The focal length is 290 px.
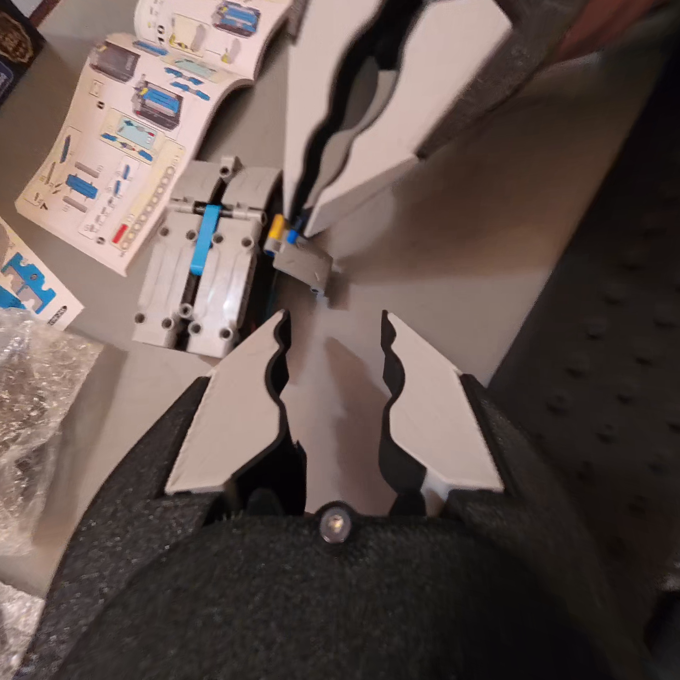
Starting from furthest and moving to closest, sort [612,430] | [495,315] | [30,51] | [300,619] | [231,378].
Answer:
[30,51] → [495,315] → [612,430] → [231,378] → [300,619]

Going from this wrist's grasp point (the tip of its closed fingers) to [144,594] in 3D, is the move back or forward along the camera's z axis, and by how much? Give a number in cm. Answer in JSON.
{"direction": "back", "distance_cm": 10.9}

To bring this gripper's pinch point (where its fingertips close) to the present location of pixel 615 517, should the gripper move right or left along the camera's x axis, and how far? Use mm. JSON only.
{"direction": "right", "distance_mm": 125}

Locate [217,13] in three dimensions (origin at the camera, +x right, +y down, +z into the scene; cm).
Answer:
(-9.7, -26.1, 22.8)

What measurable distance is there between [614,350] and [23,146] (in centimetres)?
45.8

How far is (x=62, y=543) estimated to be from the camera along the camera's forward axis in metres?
0.181

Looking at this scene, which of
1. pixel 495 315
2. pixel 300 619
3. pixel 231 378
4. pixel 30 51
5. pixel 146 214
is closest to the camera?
pixel 300 619

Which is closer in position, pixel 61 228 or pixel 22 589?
pixel 22 589

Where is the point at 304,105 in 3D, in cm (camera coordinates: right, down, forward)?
(-1.4, -9.4, 11.4)

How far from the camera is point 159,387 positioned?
19.2cm

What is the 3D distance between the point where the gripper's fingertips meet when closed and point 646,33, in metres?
0.282

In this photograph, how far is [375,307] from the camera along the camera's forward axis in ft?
0.600

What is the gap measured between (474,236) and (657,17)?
0.646ft

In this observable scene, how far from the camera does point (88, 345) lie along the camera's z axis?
0.604ft

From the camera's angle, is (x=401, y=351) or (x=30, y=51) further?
(x=30, y=51)

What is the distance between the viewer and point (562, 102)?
190mm

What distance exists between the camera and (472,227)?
18.4cm

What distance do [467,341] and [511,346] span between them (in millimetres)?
24

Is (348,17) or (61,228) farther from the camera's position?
(61,228)

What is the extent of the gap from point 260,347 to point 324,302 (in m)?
0.090

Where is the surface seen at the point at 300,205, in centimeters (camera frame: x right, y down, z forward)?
(-2.0, -6.7, 14.3)

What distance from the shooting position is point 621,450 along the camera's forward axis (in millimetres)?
134

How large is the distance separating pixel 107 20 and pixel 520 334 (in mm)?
440

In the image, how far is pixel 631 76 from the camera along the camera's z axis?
7.36 inches

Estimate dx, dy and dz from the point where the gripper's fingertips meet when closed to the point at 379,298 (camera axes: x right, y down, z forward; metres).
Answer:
(0.026, -0.013, 0.031)

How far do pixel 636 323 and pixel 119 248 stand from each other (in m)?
0.327

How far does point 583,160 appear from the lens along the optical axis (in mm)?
182
